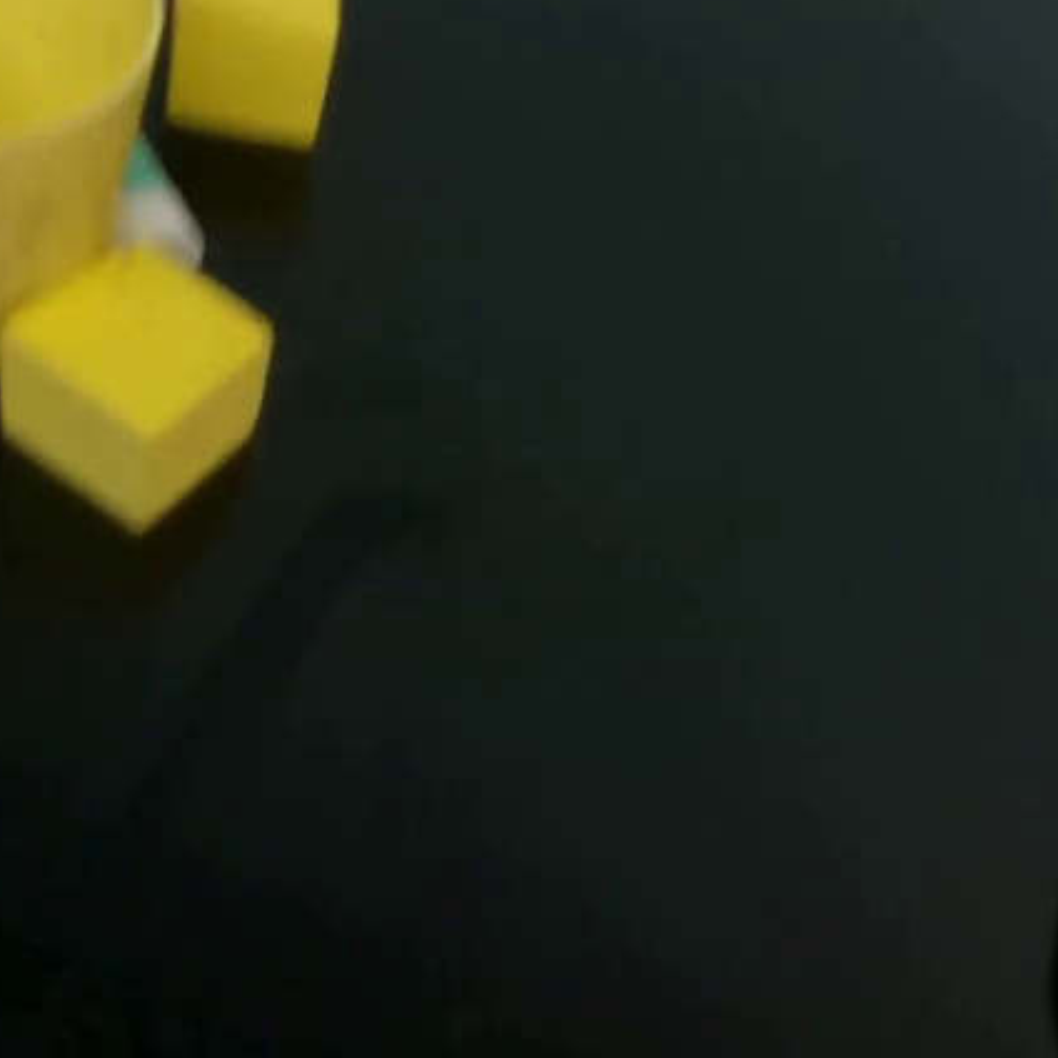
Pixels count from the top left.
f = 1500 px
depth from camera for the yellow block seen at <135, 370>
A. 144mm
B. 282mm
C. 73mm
B
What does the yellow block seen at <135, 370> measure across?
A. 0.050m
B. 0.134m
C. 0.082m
A
